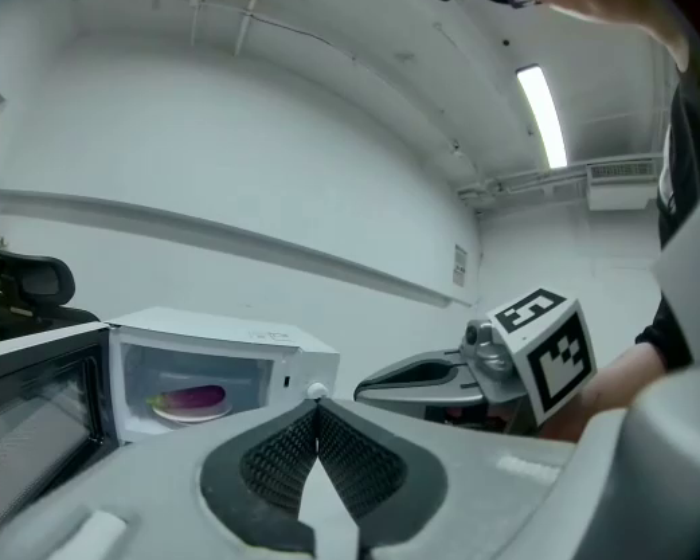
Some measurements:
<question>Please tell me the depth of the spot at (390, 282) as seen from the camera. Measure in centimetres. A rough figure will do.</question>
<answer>213</answer>
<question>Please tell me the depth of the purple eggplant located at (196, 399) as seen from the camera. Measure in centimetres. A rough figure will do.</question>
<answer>32</answer>
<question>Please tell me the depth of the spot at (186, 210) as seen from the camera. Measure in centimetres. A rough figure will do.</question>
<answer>100</answer>
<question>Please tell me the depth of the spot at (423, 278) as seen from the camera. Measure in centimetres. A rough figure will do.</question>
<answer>234</answer>
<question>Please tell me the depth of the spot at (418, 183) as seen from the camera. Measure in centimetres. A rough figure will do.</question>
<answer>236</answer>
